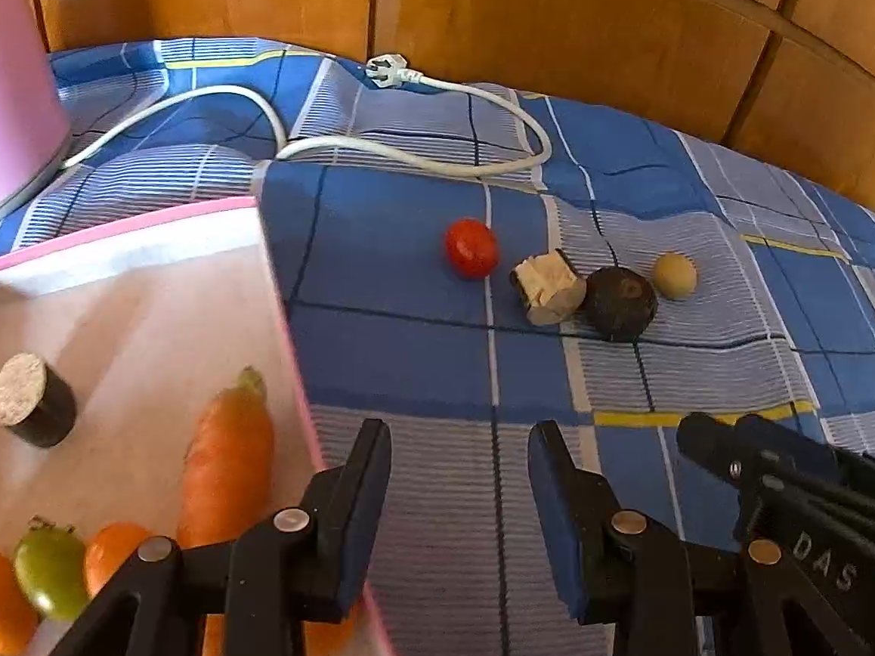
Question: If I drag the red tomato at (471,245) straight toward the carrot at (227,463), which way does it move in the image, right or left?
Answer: left

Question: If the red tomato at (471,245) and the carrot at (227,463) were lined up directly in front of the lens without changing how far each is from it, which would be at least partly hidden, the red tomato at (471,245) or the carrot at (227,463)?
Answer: the red tomato

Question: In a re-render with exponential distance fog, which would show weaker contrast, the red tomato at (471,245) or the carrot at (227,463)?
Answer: the red tomato

